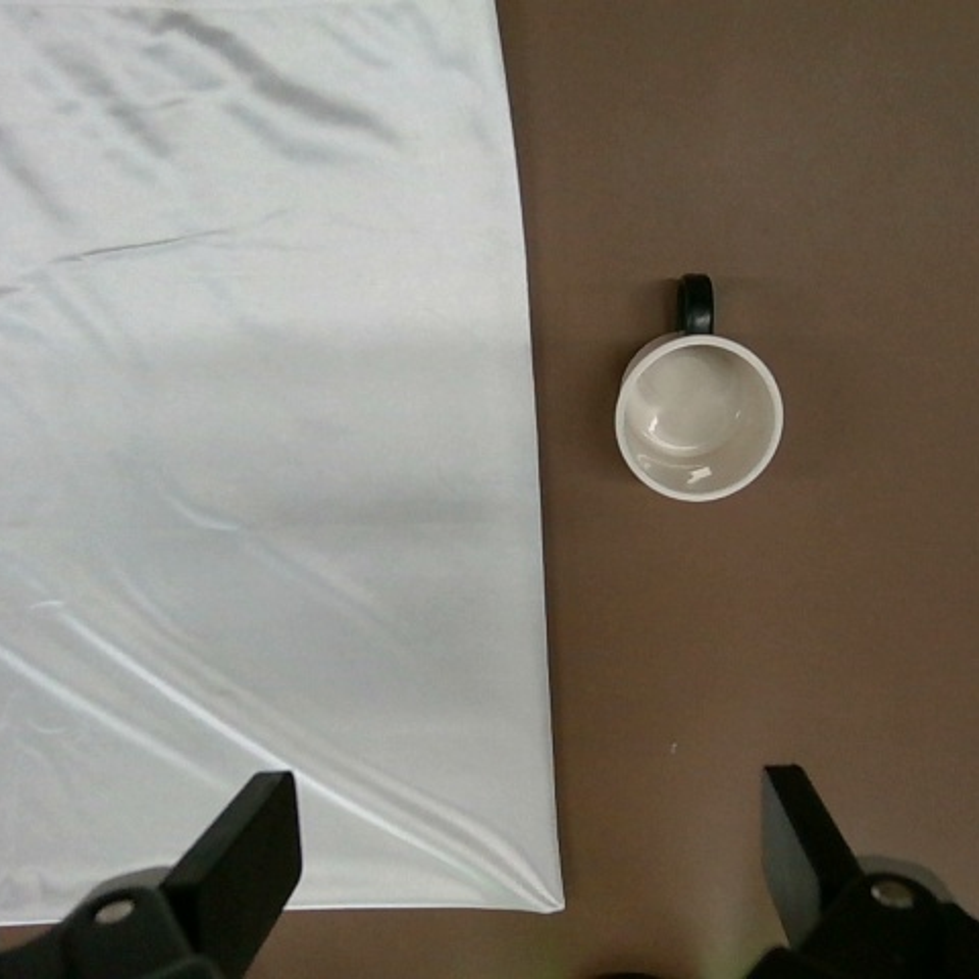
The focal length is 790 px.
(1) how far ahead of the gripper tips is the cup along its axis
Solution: approx. 373mm
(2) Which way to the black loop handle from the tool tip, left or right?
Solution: right
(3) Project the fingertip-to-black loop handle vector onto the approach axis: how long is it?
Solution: approx. 316mm
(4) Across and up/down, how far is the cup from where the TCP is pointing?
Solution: right by 91mm, up by 73mm
